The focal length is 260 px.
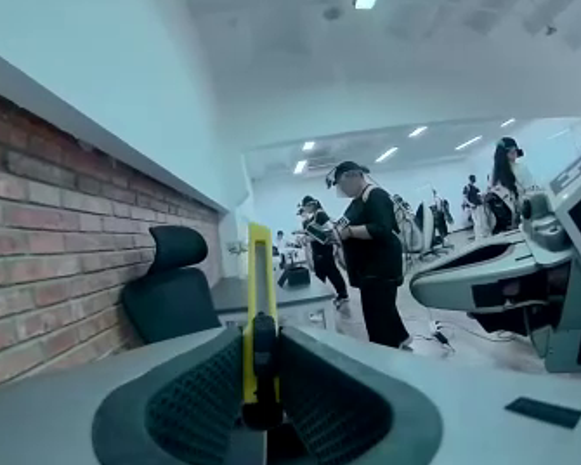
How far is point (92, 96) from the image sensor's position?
1.657 feet

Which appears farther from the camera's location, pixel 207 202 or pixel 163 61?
pixel 207 202

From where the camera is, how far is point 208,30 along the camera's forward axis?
2.176m

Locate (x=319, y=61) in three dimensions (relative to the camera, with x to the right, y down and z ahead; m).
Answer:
(0.418, -2.150, 2.927)

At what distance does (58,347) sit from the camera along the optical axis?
1.531ft

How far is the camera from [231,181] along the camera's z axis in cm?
287.8

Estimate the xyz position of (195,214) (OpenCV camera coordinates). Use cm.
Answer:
(-70.8, -12.9, 186.4)

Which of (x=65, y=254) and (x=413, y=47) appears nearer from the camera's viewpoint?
(x=65, y=254)

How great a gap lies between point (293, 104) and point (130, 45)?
2.467 meters

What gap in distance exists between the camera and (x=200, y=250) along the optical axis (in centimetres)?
112.7

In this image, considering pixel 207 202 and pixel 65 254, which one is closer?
pixel 65 254

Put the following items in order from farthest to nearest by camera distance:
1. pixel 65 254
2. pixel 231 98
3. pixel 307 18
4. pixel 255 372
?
1. pixel 231 98
2. pixel 307 18
3. pixel 65 254
4. pixel 255 372

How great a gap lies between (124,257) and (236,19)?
2.597 m

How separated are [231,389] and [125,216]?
0.995 m

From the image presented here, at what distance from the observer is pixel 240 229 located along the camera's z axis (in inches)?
116.89

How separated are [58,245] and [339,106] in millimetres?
3157

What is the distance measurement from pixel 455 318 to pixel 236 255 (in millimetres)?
2335

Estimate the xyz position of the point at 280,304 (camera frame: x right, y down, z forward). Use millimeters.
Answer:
(-52, 390, 1404)

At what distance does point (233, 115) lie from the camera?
2.908 meters

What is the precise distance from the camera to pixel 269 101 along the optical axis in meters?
2.931

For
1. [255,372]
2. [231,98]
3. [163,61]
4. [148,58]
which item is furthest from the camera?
[231,98]

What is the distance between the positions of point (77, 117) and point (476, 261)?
0.781m

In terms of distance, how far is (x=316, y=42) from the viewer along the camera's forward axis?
2.693 metres
